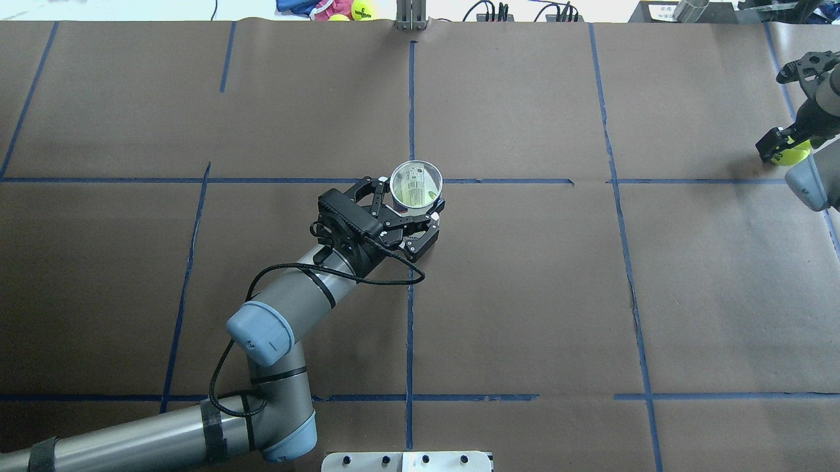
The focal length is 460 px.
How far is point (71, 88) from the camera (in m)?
0.97
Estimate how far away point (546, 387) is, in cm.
76.3
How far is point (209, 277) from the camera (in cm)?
82.4
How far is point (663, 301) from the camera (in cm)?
81.8
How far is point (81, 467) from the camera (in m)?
0.50
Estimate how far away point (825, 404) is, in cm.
75.9
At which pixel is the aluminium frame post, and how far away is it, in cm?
(411, 16), 99.3 cm
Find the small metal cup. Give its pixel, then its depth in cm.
(684, 13), 107.8 cm
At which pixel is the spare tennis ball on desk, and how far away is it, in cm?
(360, 10), 112.0 cm
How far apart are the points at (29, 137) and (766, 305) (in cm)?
144.6
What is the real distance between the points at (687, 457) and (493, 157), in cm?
61.0
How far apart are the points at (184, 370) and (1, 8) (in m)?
1.11
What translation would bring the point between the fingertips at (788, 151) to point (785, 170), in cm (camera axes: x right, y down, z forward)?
0.6, 3.5, 1.6
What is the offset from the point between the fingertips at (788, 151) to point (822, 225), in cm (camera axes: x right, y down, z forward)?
4.7, 14.5, -2.2
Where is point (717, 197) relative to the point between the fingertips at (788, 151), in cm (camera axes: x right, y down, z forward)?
-13.6, 9.0, 0.2
